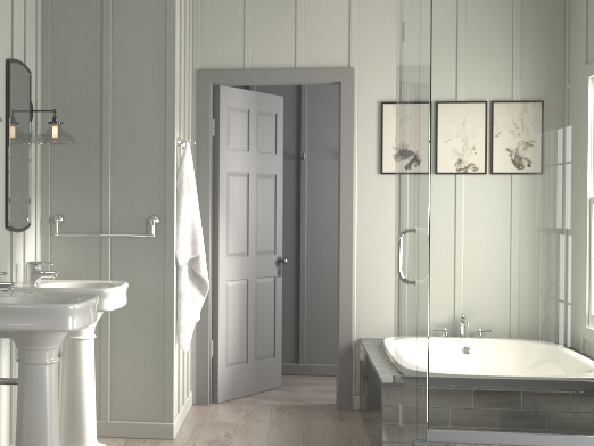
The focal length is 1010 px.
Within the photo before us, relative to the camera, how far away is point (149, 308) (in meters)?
5.56

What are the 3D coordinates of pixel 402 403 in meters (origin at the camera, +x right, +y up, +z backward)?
(0.45, -0.79, -4.55)

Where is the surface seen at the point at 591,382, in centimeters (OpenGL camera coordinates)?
(102, -56, -371)

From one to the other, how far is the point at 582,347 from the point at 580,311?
13 centimetres

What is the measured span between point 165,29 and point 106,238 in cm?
121

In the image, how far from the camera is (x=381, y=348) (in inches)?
241

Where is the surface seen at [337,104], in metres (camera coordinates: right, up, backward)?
(0.30, 0.92, -7.88)

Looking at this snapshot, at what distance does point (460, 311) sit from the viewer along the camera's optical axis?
12.2 ft

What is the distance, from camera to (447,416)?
3713mm

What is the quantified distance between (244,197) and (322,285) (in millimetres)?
1330

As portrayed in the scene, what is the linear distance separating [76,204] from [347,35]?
2153 mm

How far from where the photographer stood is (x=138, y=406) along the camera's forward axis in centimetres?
557

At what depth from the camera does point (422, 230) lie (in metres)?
3.88

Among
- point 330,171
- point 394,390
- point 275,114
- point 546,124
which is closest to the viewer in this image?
point 546,124

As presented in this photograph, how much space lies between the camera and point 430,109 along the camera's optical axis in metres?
3.70

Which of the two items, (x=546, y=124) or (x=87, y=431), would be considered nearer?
(x=546, y=124)

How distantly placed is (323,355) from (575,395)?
428 cm

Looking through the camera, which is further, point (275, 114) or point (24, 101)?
point (275, 114)

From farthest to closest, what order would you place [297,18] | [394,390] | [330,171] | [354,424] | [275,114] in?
[330,171], [275,114], [297,18], [354,424], [394,390]

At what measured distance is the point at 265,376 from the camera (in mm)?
7145

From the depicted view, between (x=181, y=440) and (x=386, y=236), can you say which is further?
(x=386, y=236)

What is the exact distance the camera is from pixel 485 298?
3.71 metres

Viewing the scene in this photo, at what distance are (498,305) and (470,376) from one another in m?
0.27
